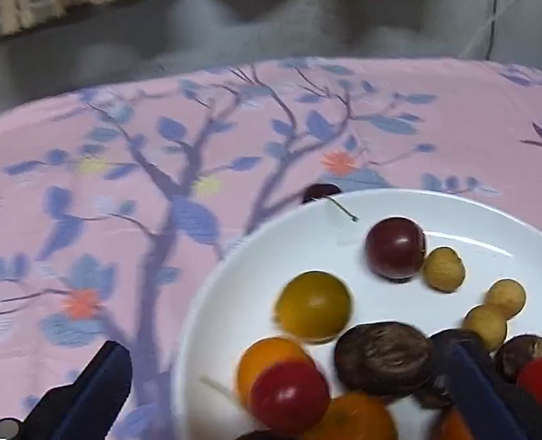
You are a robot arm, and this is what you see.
Which is farther away in this picture, pixel x=242, y=426 or pixel x=111, y=269? Answer in a sentence.
Between pixel x=111, y=269 and pixel x=242, y=426, the one that lies farther from the camera is pixel x=111, y=269.

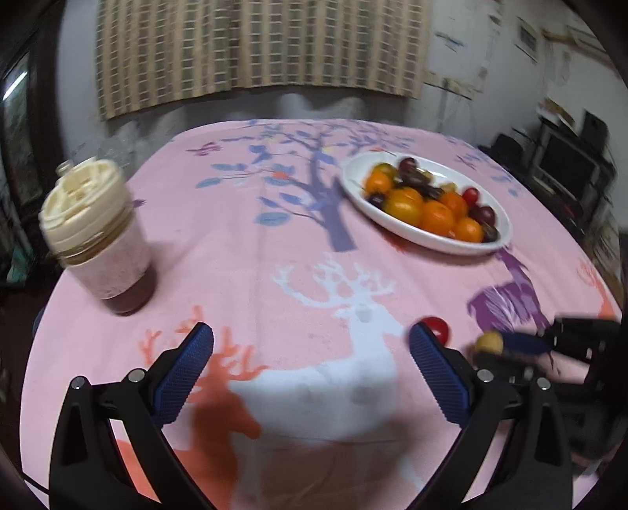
Which is farther away in this picture, pixel x=340, y=380 or pixel x=233, y=90? Answer in a sentence.
Between pixel x=233, y=90 and pixel x=340, y=380, the one that lies farther from the camera is pixel x=233, y=90.

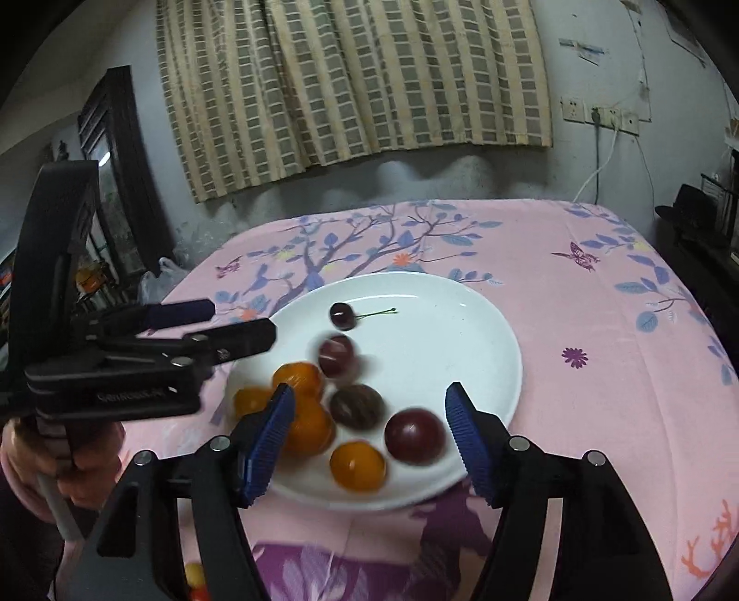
Which is farther away in this picture, pixel x=311, y=164 or pixel x=260, y=208? Answer in a sentence.
Between pixel x=260, y=208 and pixel x=311, y=164, the one that lies farther from the camera is pixel x=260, y=208.

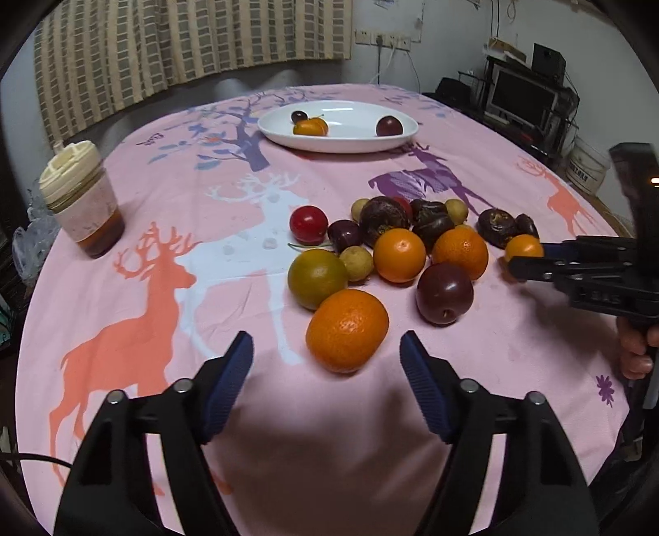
Which is farther away in this picture, pixel x=371, y=120 or pixel x=162, y=396? Answer in a sentence.
Between pixel x=162, y=396 and pixel x=371, y=120, the one that lies farther from the camera is pixel x=371, y=120.

